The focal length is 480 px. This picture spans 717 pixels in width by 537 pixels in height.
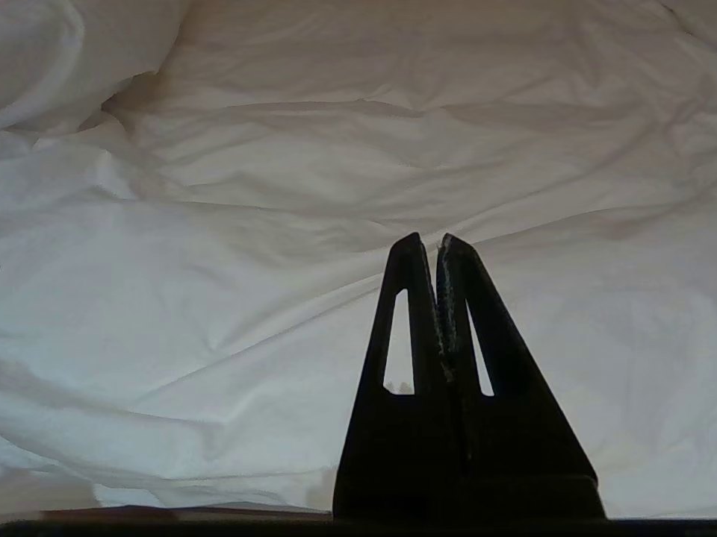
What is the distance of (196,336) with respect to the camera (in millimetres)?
352

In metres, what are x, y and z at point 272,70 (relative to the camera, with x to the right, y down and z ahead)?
(-0.130, -0.302, 0.742)

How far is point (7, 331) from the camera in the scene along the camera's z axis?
35.6cm

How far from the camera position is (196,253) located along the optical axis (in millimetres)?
381

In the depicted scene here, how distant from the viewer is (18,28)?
471 millimetres

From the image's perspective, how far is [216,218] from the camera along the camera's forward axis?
0.403 meters

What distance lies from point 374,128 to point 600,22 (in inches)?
21.78

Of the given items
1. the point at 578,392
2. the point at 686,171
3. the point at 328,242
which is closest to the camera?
the point at 578,392

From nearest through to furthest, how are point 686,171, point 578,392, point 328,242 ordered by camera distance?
point 578,392, point 328,242, point 686,171

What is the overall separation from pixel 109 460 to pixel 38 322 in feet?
0.363

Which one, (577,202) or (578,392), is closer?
(578,392)

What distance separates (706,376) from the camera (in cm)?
32.9

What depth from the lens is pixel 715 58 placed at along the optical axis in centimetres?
67.1

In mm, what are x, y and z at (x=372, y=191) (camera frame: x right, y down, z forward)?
(15, -81, 505)

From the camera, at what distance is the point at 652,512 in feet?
1.059

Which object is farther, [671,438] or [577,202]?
[577,202]

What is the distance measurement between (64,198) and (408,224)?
0.968ft

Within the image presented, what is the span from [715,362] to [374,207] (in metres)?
0.319

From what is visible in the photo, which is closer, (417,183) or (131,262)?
(131,262)

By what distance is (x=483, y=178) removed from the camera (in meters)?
0.488

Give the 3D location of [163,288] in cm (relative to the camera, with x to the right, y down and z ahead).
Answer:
(-14.2, 1.4, 36.6)

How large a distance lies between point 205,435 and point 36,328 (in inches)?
5.68

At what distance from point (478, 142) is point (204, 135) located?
321mm
